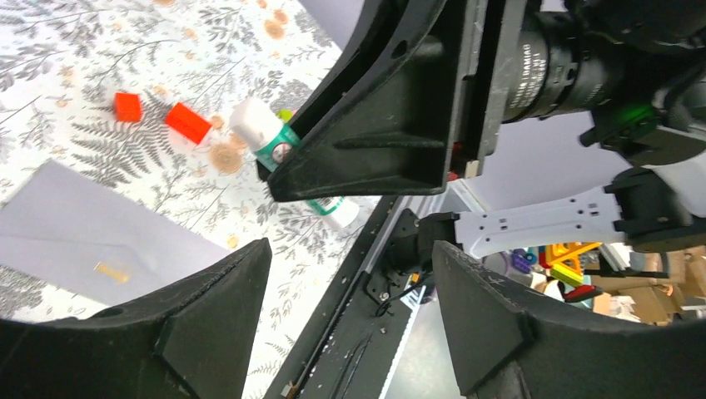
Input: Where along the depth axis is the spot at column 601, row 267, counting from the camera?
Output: 131.8 centimetres
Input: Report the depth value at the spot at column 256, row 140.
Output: 14.6 centimetres
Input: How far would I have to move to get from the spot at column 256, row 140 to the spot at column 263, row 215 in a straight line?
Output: 37.7 centimetres
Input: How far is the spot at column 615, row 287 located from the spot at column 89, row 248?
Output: 315.1 centimetres
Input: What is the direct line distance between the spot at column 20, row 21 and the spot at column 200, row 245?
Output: 31.9 centimetres
